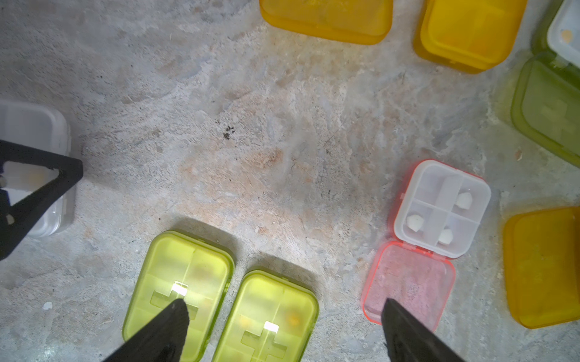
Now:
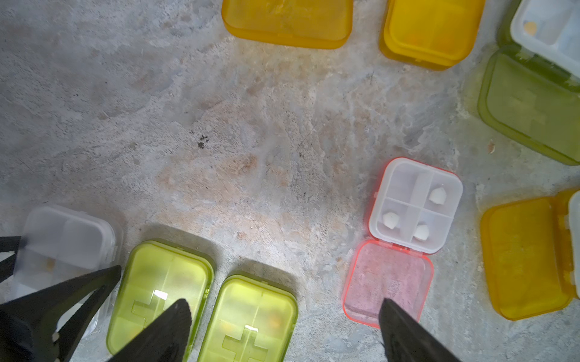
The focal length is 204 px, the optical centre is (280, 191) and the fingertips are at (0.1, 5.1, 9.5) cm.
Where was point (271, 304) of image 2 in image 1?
[291, 301]
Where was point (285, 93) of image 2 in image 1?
[315, 87]
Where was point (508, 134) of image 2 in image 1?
[540, 141]
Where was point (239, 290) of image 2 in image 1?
[260, 286]
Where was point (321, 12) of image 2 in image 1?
[358, 7]
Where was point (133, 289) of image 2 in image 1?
[152, 279]
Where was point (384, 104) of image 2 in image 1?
[414, 105]
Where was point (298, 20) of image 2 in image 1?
[333, 12]
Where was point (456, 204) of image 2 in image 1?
[483, 210]
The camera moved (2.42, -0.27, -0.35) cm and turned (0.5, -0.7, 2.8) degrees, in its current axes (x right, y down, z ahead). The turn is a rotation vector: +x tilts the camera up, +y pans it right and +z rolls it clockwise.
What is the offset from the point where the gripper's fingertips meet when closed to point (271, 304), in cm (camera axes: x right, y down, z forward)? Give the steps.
In image 1: (291, 301)
Lens distortion: small
Without the rotation = (291, 301) rotated by (-0.5, 0.7, -2.8) degrees = (299, 303)
Parallax in x = 299 - 271 = 28 px
Pixels from centre = 299 - 280 = 19 px
Depth = (focal length * move right - pixels from centre * move ahead) / parallax = (204 * 2.42 - 19 * (-0.35)) / 28 = (493.68 - (-6.65)) / 28 = 500.33 / 28 = 17.9 cm
Right of the camera: about -0.8 cm
Down from the camera: about 9.2 cm
From the fingertips = (right, down, depth) - fingertips = (-0.8, 9.2, 17.9) - (0.1, 5.1, 9.5) = (-0.9, 4.1, 8.4) cm
Would closing now pinch that exact spot? no
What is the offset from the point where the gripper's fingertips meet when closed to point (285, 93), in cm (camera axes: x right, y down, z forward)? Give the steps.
In image 1: (315, 87)
Lens distortion: small
Without the rotation = (315, 87) rotated by (-0.5, 0.7, -2.8) degrees = (312, 87)
Parallax in x = 312 - 285 = 27 px
Pixels from centre = 312 - 280 = 32 px
Depth = (focal length * move right - pixels from centre * move ahead) / parallax = (204 * 2.42 - 32 * (-0.35)) / 27 = (493.68 - (-11.2)) / 27 = 504.88 / 27 = 18.7 cm
Right of the camera: about 0.4 cm
Down from the camera: about -8.4 cm
From the fingertips = (right, down, depth) - fingertips = (0.4, -8.4, 18.7) - (0.1, 5.1, 9.5) = (0.3, -13.5, 9.2) cm
Would closing now pinch that exact spot? no
